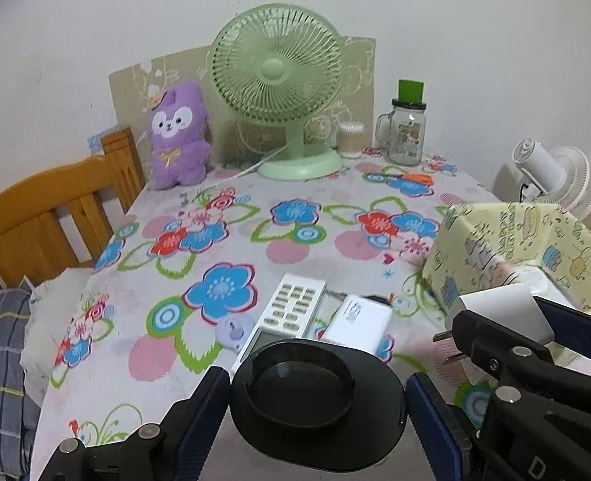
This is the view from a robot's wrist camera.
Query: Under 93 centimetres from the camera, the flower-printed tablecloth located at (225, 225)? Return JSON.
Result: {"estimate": true}
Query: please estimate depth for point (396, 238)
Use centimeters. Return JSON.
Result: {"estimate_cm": 37.6}
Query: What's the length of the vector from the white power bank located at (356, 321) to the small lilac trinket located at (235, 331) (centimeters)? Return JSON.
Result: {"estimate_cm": 10.8}
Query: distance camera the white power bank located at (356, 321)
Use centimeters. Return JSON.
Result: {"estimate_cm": 23.8}
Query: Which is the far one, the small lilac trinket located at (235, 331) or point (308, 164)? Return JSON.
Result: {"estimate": "point (308, 164)"}
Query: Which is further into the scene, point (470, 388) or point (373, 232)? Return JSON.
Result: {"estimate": "point (373, 232)"}
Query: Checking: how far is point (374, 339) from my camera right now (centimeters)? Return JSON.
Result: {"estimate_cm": 22.2}
